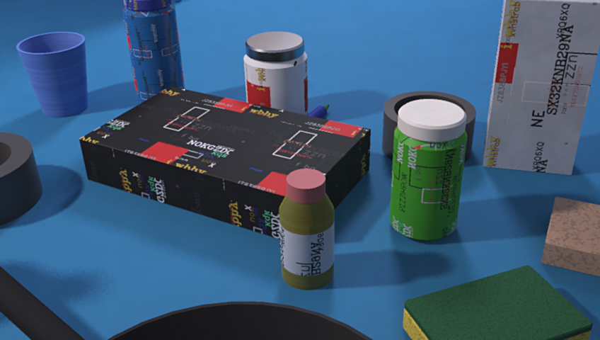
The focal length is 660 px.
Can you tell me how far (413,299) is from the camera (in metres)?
0.482

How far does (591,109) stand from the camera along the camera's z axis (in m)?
0.810

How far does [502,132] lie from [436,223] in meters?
0.159

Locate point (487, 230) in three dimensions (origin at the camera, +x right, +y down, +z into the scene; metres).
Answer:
(0.170, 0.055, 0.598)

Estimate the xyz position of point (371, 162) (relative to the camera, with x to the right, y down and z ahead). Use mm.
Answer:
(77, -8, 710)

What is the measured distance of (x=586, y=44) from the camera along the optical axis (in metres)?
0.608

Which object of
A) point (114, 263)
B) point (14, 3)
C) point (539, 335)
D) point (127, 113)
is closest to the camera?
point (539, 335)

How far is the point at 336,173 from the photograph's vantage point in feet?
2.016

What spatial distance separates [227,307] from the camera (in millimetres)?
454

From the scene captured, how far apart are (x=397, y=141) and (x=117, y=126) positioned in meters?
0.305

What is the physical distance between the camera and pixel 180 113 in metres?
0.711

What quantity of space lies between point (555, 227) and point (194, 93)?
1.361ft

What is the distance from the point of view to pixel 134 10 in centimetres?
73.9

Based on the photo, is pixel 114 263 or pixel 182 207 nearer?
pixel 114 263

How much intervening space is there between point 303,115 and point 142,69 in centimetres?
21.1

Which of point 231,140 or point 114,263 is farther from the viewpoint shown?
point 231,140

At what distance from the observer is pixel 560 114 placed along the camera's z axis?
25.47 inches
